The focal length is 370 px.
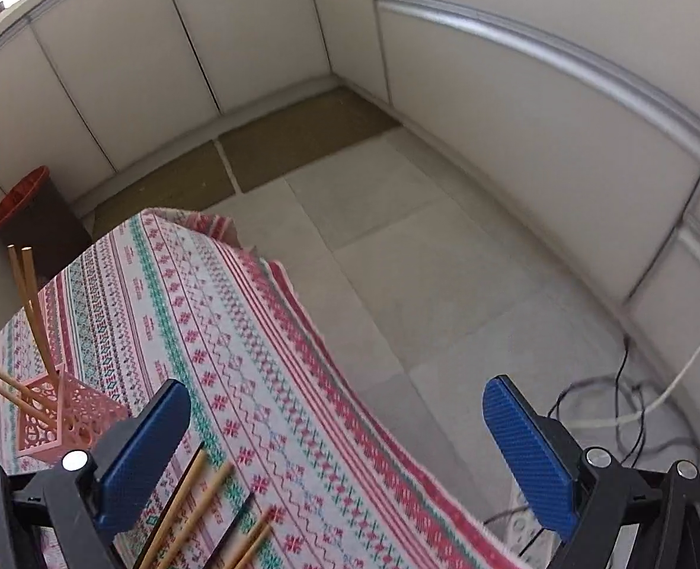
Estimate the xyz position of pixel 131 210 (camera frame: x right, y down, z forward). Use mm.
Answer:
(-681, -233, 982)

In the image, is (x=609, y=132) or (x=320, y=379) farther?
(x=609, y=132)

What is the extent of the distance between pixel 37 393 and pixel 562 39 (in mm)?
708

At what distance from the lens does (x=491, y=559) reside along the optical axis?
207mm

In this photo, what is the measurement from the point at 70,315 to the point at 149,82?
2.668ft

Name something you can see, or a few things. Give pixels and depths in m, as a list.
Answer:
- basket (60, 417): 0.207 m

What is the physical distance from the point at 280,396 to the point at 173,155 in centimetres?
108.4

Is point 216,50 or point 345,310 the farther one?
point 216,50

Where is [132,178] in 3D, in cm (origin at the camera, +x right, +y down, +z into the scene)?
(-74.1, -36.4, 105.2)

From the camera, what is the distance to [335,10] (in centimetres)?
82.1

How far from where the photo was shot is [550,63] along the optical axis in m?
0.370

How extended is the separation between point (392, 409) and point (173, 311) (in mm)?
349

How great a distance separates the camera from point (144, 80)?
0.835 meters

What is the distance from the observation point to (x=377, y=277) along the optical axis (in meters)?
0.684

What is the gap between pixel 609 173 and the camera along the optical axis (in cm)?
38.1

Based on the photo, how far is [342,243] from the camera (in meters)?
0.748

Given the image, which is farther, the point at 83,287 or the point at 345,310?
the point at 345,310

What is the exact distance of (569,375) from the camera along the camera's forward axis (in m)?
0.506
